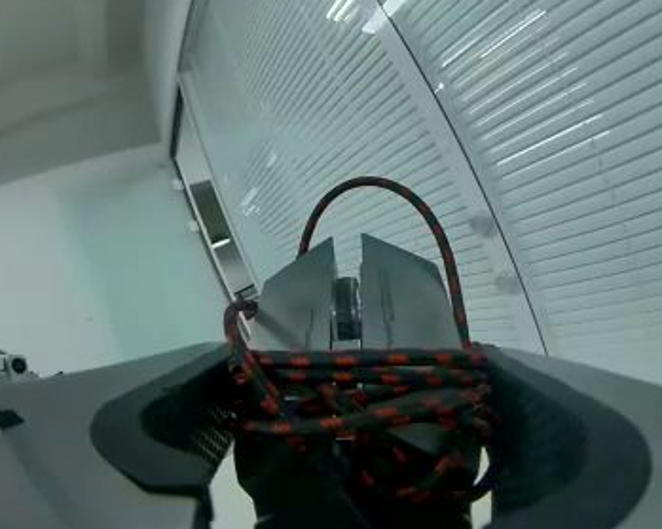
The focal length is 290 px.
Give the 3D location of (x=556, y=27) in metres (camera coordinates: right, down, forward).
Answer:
(0.310, -0.307, 0.234)

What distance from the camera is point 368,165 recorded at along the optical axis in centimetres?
62.0

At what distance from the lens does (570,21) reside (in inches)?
8.57

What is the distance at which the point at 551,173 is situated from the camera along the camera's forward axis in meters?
0.343

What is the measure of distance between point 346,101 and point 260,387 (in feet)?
2.104

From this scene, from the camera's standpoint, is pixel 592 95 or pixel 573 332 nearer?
pixel 592 95

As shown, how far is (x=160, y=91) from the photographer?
1664 mm

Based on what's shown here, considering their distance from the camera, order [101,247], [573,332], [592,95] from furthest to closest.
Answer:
1. [101,247]
2. [573,332]
3. [592,95]

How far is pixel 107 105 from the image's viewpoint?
2.010 metres

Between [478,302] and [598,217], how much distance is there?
0.289 meters

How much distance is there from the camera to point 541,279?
420mm

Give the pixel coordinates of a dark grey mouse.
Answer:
[353, 476]

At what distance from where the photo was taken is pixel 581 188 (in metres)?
0.317

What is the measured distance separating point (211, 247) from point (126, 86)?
178.8 centimetres

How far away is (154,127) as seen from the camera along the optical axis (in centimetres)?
213.9

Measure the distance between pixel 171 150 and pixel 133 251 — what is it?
0.860 metres

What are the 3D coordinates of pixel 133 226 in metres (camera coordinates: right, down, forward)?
(-1.577, -0.240, 2.059)

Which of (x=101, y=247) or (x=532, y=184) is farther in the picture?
(x=101, y=247)
